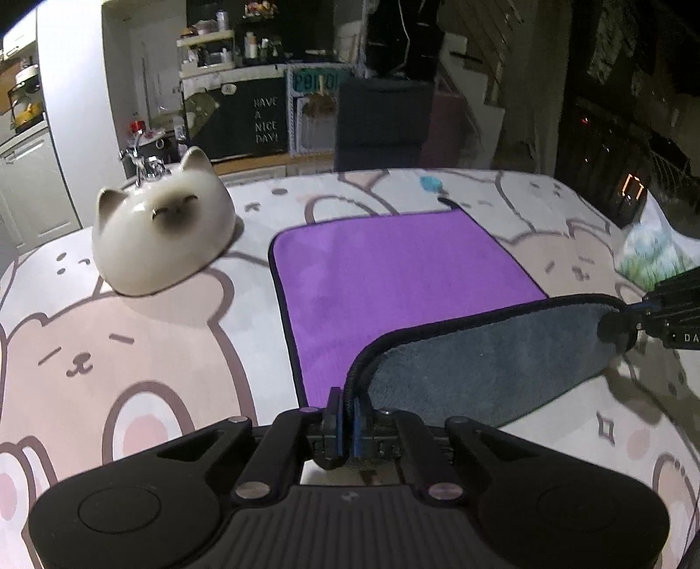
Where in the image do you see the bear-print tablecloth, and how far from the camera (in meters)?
[131,349], 0.256 meters

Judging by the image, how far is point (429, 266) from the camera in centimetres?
34.9

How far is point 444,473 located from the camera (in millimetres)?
66

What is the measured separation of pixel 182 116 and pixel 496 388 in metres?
2.096

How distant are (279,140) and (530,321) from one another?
2009 millimetres

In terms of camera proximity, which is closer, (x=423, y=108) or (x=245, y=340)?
(x=245, y=340)

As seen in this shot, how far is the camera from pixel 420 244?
0.378 meters

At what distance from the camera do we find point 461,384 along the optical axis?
18.5 cm

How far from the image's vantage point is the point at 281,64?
139.3 centimetres

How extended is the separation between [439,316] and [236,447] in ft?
0.821

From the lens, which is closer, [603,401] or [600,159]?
[603,401]

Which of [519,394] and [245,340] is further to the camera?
[245,340]

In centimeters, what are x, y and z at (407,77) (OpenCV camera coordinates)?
(34.8, -145.4, 155.0)

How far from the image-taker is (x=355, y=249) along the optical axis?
36.1cm

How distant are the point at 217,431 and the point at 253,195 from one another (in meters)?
0.430

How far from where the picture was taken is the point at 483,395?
19.6 centimetres

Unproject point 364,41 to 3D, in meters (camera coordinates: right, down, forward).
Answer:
(0.084, -1.553, 1.332)

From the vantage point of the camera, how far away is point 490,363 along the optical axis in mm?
187
